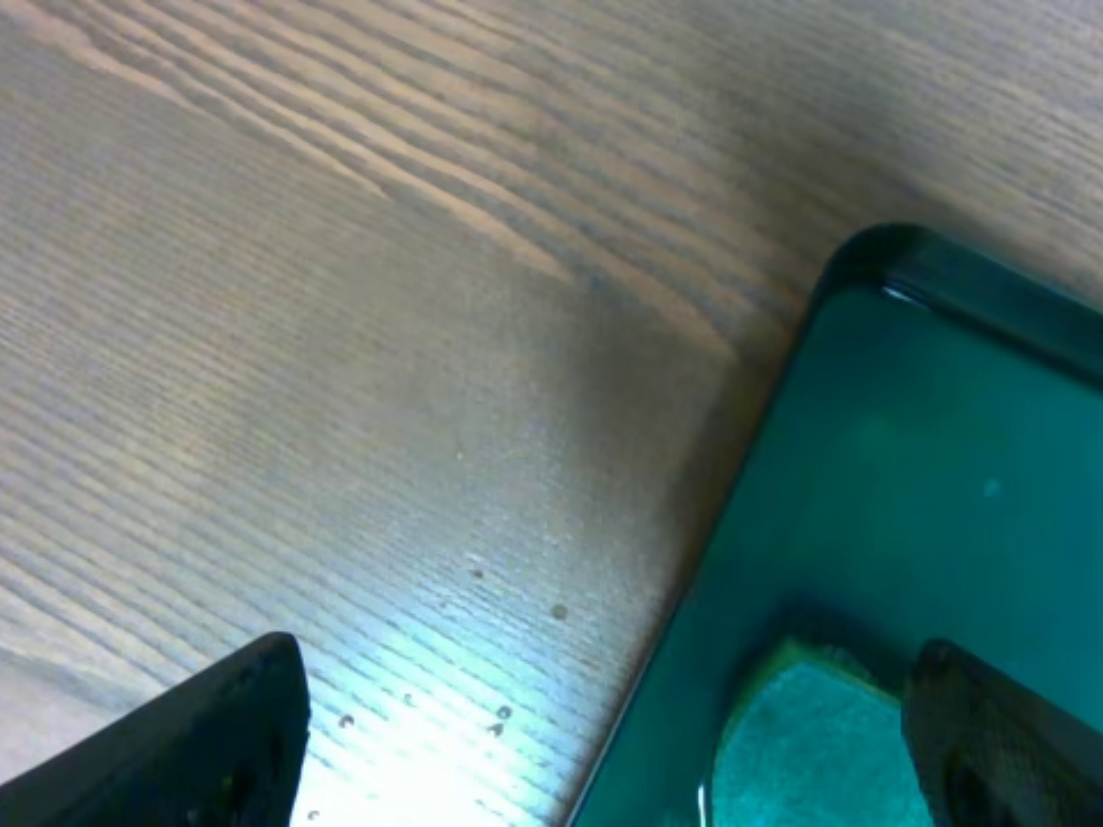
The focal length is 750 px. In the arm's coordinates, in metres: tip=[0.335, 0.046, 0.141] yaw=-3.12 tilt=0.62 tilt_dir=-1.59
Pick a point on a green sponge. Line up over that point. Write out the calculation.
Green sponge: pixel (810, 747)
Where the gripper would land: (586, 593)
Error right in the image ≈ 0.064 m
Error up in the image ≈ -0.040 m
Image right, in the arm's axes = (cos(yaw), sin(yaw)) = (cos(-3.12), sin(-3.12)) = (-1.000, -0.022)
Image up, in the arm's axes = (-sin(yaw), cos(yaw)) = (0.022, -1.000)
Move = error right × image right + error up × image up = 0.064 × (-1.000, -0.022) + (-0.040) × (0.022, -1.000) = (-0.065, 0.039) m
New position = tip + move = (0.335, 0.046) + (-0.065, 0.039) = (0.270, 0.085) m
Length of the move = √((-0.065)² + 0.039²) = 0.076 m
Lined up to begin with (within 0.02 m)? 0.076 ≥ 0.02, so no
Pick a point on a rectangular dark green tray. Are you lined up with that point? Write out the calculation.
Rectangular dark green tray: pixel (1016, 529)
Where the gripper would land: (586, 593)
Error right in the image ≈ 0.144 m
Error up in the image ≈ 0.022 m
Image right, in the arm's axes = (cos(yaw), sin(yaw)) = (cos(-3.12), sin(-3.12)) = (-1.000, -0.022)
Image up, in the arm's axes = (-sin(yaw), cos(yaw)) = (0.022, -1.000)
Move = error right × image right + error up × image up = 0.144 × (-1.000, -0.022) + 0.022 × (0.022, -1.000) = (-0.144, -0.025) m
New position = tip + move = (0.335, 0.046) + (-0.144, -0.025) = (0.191, 0.021) m
Length of the move = √((-0.144)² + (-0.025)²) = 0.146 m
Lined up (within 0.02 m)? 0.146 ≥ 0.02, so no
